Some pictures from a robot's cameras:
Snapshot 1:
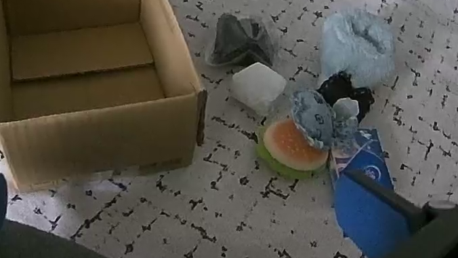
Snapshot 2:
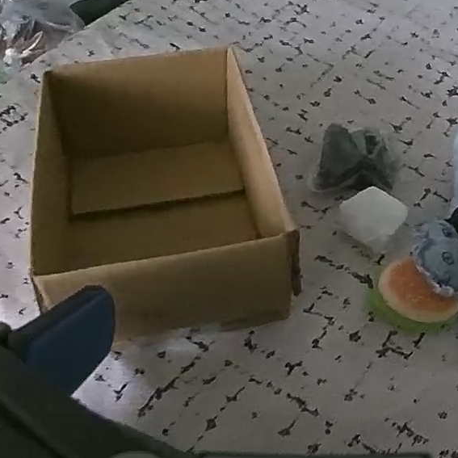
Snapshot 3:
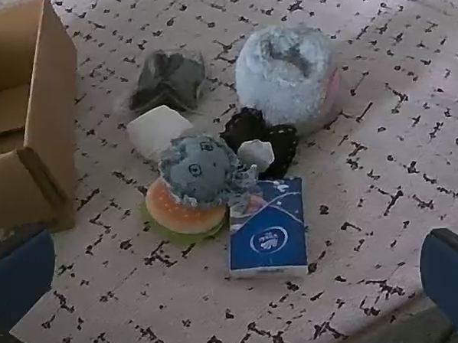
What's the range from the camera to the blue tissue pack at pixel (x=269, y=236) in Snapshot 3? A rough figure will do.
37 centimetres.
